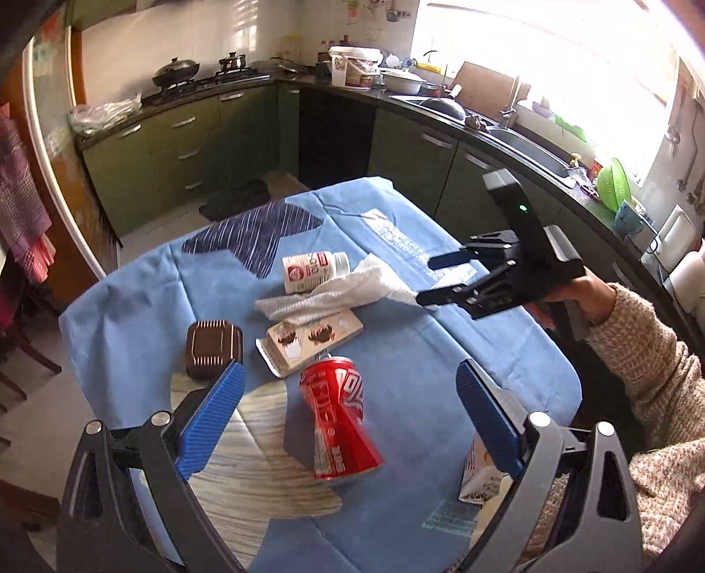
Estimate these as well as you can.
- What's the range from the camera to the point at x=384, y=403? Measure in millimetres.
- 273 mm
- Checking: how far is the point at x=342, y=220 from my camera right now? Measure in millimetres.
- 448 mm
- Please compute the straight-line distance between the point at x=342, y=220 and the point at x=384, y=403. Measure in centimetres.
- 30.1 cm
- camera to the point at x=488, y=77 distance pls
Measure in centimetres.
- 89.8 cm
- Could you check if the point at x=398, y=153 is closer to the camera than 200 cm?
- yes
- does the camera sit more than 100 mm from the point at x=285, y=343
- yes
